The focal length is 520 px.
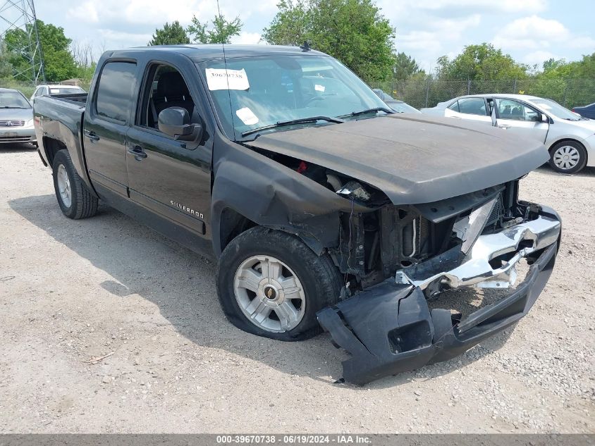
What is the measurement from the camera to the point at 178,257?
5366 millimetres

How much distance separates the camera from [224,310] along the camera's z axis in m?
3.84

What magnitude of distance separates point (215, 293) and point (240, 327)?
78 cm

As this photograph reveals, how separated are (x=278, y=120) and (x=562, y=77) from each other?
27.6 m

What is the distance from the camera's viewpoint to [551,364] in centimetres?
338

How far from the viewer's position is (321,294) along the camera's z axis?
10.7 ft

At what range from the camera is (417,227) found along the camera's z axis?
10.7ft

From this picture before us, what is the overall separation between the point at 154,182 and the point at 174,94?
916 mm

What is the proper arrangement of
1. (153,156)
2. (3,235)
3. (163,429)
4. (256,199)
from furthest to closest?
(3,235) → (153,156) → (256,199) → (163,429)

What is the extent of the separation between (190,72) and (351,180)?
5.62 feet

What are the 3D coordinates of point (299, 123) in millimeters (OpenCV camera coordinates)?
(13, -756, 3988)

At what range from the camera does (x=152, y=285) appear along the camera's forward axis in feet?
15.4

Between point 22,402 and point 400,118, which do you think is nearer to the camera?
point 22,402

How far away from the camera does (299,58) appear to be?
4.63m

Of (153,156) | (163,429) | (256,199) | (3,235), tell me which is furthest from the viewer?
(3,235)

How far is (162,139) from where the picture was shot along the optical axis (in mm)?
4257

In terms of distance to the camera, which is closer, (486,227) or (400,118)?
(486,227)

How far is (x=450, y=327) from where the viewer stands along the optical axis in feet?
9.88

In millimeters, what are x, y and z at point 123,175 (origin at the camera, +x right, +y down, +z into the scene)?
(-1616, -446, 4878)

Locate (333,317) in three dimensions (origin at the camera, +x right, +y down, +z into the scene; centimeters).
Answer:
(22, 56, 311)

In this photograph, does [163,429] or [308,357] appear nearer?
[163,429]

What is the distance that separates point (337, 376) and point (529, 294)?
1.34 meters

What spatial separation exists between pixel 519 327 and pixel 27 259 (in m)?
4.67
